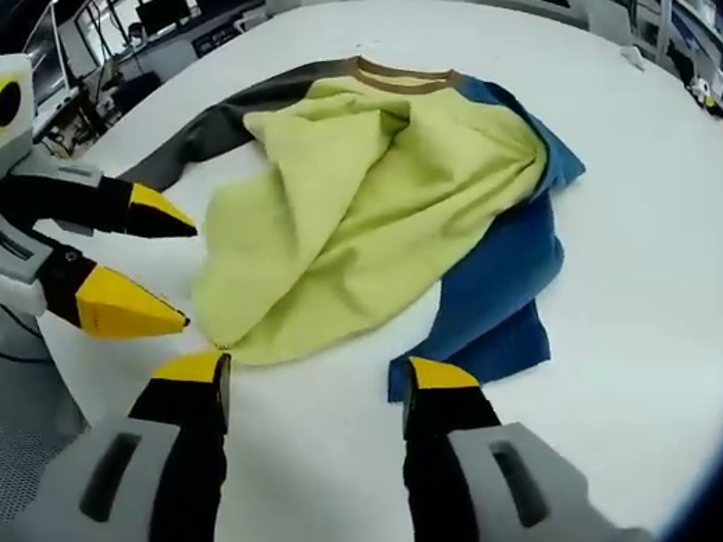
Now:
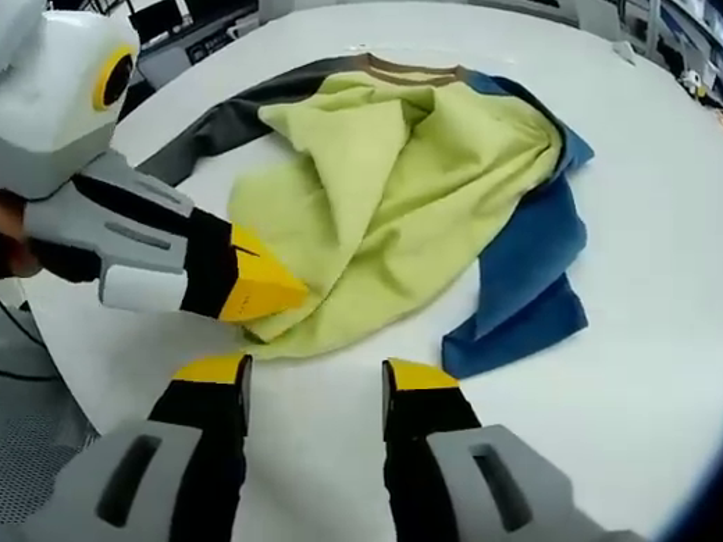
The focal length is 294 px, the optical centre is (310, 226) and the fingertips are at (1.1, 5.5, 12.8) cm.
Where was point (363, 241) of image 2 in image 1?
[318, 257]
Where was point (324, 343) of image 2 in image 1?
[279, 354]
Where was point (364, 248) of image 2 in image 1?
[320, 264]
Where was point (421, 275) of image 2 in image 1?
[379, 295]
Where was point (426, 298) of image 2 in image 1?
[381, 317]
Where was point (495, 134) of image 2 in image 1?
[472, 148]
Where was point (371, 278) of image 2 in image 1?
[328, 294]
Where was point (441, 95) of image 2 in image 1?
[418, 107]
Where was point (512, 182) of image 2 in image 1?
[487, 201]
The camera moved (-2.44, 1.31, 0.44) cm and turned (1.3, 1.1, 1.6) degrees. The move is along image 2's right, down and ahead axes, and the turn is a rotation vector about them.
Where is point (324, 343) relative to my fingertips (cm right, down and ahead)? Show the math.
In image 1: (279, 354)
Lens distortion: too large to triangulate
Depth by eye ≈ 13.7 cm
Right of the camera ≈ 0.7 cm
Down from the camera ≈ 5.8 cm
Offset = (right, down, depth) - fingertips = (0.7, 5.8, 13.7) - (1.1, 5.5, 12.8) = (-0.4, 0.3, 0.9) cm
Between the fingers? maybe
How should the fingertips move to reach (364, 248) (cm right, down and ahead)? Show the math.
In image 1: (320, 264)
Lens distortion: small
Without the rotation = (320, 264) rotated by (-1.3, -1.1, -1.6) degrees = (316, 271)
Shift in x = 316 - 364 = -48 px
Pixels from centre = 316 - 310 = 6 px
Depth = (focal length × move right - pixels from centre × move ahead) / shift = (294 × (-2.44) - 6 × 0.44) / (-48) = (-717.36 - 2.64) / (-48) = -720 / (-48) = 15.0 cm
Right of the camera = (x - centre x) × depth / focal length = (364 - 310) × 15.0 / 294 = 2.8 cm
Down from the camera = (y - centre y) × depth / focal length = (248 - 226) × 15.0 / 294 = 1.1 cm
Offset = (right, down, depth) - fingertips = (2.8, 1.1, 15.0) - (1.1, 5.5, 12.8) = (1.7, -4.4, 2.2) cm
Between the fingers? no
